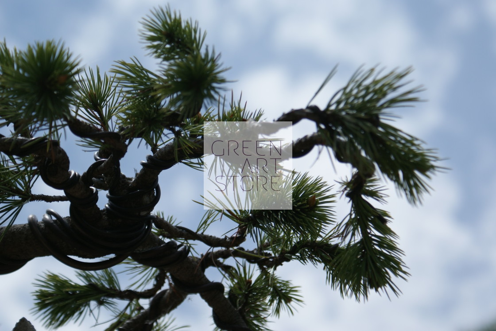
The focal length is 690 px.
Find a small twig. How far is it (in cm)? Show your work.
Location: (48, 198)
Opposite edges: (30, 197), (68, 199)
Size in the image = √((68 − 30)² + (199 − 197)²) = 38 px
True size ≈ 3.0 cm
Depth = focal length × true size ÷ size in the image = 690 × 3.0 ÷ 38 = 54.5 cm
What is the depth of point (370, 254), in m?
0.49
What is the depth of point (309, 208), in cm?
56.9
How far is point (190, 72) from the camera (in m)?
0.42
